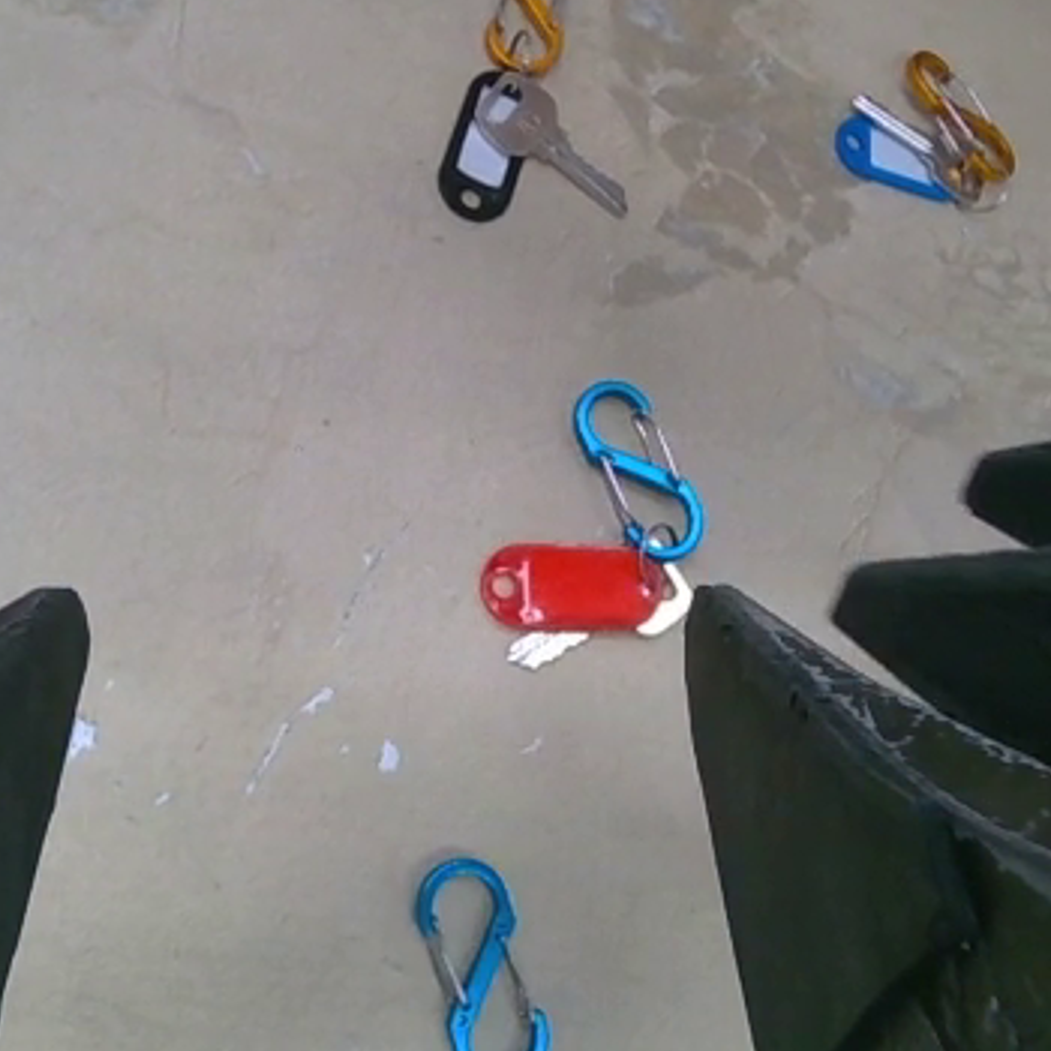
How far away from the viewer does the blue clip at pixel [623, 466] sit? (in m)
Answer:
Approximately 0.316 meters
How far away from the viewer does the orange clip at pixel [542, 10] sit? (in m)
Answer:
Approximately 0.347 meters
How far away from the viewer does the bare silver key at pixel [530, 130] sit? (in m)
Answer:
Approximately 0.338 meters
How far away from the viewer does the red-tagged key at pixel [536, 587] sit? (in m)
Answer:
Approximately 0.300 meters
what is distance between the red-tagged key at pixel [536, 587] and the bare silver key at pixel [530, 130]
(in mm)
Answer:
Approximately 132 millimeters
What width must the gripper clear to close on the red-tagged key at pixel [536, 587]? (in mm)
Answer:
Approximately 21 millimeters
